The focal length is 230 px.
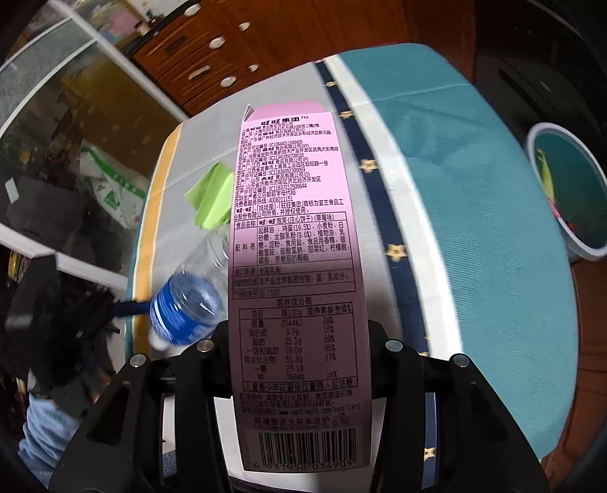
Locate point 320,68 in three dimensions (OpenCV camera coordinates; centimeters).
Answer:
(3.5, -30.4, 31.6)

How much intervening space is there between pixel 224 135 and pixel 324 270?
1.142 ft

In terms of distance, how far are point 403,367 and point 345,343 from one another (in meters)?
0.022

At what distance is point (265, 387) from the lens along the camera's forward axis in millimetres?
66

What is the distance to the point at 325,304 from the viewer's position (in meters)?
0.075

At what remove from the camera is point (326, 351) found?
6.9cm

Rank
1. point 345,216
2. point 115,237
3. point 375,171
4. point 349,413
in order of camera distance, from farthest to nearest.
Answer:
point 115,237 > point 375,171 > point 345,216 > point 349,413

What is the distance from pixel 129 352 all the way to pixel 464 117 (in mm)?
578

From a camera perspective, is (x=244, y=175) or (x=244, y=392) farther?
(x=244, y=175)

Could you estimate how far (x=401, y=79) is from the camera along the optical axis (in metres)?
0.246

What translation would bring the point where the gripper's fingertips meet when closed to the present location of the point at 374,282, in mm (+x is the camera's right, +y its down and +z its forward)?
(60, -6, 55)

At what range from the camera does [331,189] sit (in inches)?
3.51

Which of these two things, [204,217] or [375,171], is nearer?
[375,171]

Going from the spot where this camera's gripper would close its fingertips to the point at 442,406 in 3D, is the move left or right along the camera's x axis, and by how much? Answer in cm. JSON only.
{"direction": "right", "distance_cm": 4.8}

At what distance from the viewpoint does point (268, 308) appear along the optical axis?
0.248 feet

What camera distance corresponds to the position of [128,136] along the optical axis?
3.317 feet

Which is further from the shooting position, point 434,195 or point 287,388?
point 434,195

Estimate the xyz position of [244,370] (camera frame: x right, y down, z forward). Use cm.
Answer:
(-1.8, 4.2, 6.8)

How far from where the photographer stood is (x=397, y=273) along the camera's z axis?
17.9 cm

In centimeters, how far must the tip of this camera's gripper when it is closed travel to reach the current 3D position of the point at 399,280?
9.3

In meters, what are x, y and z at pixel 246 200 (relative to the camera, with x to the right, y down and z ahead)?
(-0.022, -0.018, 0.090)

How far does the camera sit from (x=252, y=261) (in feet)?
0.267

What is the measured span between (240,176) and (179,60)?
1.205 m

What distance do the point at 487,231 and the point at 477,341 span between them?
9.4cm

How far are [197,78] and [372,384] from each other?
130.6cm

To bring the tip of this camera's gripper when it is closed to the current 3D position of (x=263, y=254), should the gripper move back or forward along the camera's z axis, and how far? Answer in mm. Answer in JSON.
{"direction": "back", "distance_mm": 47}

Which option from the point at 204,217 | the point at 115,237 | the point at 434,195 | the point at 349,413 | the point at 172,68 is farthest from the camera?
the point at 115,237
